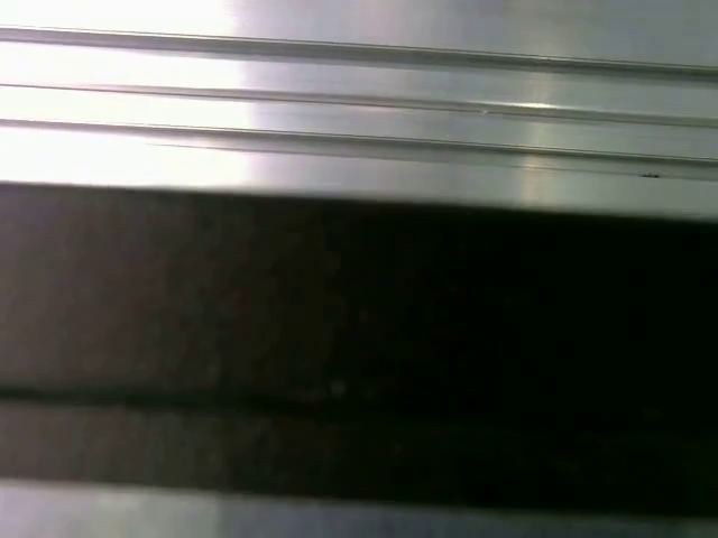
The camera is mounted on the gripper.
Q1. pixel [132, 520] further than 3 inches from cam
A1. Yep.

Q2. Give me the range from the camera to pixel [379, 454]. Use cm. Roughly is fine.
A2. ~14 centimetres.

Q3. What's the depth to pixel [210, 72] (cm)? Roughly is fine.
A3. ~19 centimetres.

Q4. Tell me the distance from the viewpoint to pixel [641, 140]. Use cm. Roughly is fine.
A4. ~19 centimetres.

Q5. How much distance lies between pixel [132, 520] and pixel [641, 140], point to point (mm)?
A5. ~257 millimetres.

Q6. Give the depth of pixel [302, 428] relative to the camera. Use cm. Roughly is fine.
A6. ~13 centimetres.

